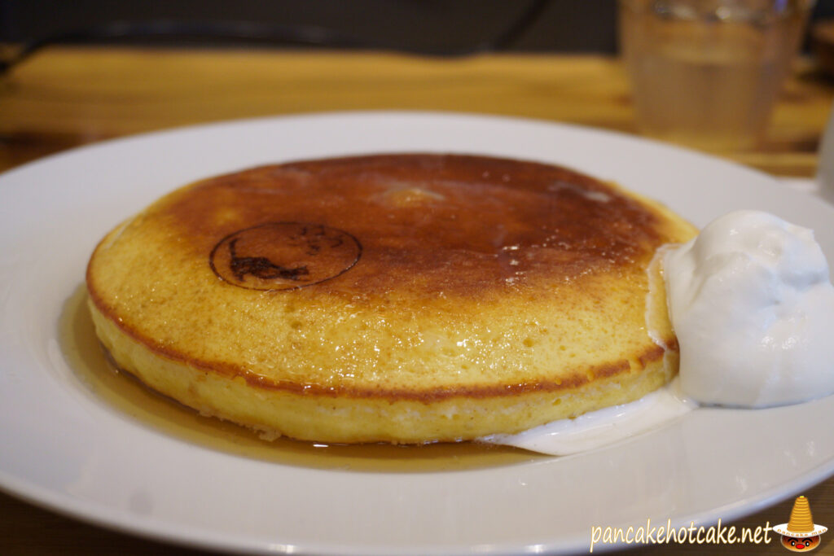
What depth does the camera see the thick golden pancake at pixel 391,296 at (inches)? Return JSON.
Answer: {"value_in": 11.7}
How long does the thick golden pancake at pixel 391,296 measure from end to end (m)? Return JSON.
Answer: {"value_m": 0.150}
